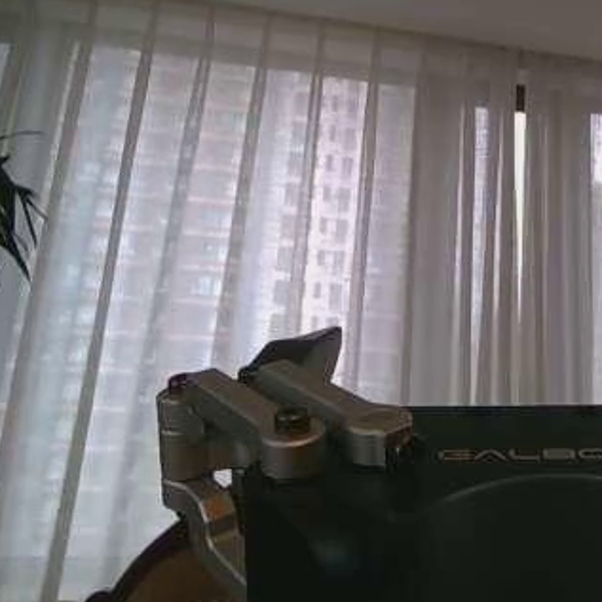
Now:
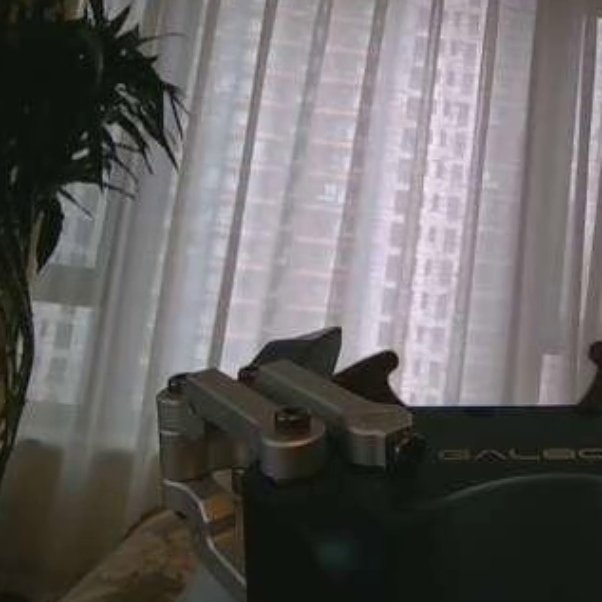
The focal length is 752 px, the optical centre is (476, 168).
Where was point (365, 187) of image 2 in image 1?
[243, 278]
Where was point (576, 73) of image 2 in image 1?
[457, 161]
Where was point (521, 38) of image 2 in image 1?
[401, 129]
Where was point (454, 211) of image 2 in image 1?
[337, 300]
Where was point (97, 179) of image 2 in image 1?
out of view
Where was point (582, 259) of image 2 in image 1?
[470, 349]
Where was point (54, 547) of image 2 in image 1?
out of view
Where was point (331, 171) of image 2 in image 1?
[206, 263]
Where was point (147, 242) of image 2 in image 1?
out of view
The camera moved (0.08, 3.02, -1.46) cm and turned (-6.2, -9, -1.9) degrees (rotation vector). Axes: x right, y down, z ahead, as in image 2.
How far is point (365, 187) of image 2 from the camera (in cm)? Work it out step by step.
In image 1: (243, 278)
Lens distortion: small
With the camera's turn undone = (243, 278) rotated by (6.2, 9, 1.9) degrees = (367, 188)
Shift in x = 367 - 365 = 2 px, too small to triangulate
Depth ≈ 254.3 cm
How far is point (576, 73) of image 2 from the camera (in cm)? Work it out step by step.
In image 1: (457, 161)
Lens distortion: small
With the camera's turn undone = (457, 161) rotated by (6.2, 9, 1.9) degrees = (578, 80)
Shift in y = 80 - 73 = 7 px, too small to triangulate
Depth ≈ 272.0 cm
